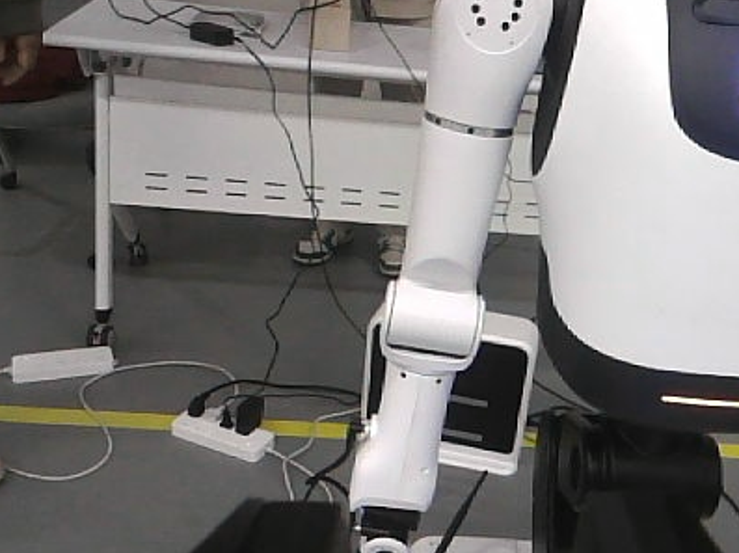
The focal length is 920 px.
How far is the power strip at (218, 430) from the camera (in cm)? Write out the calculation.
Actual span ≈ 22.2 cm
Edge pixels: (178, 417), (270, 447)
Span in pixels = √((270 − 178)² + (447 − 417)²) = 97 px
Distance = focal length × actual span ÷ span in pixels = 920 × 22.2 ÷ 97 = 210.6 cm
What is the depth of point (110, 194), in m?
2.260
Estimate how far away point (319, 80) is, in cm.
241.7
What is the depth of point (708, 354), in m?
0.770
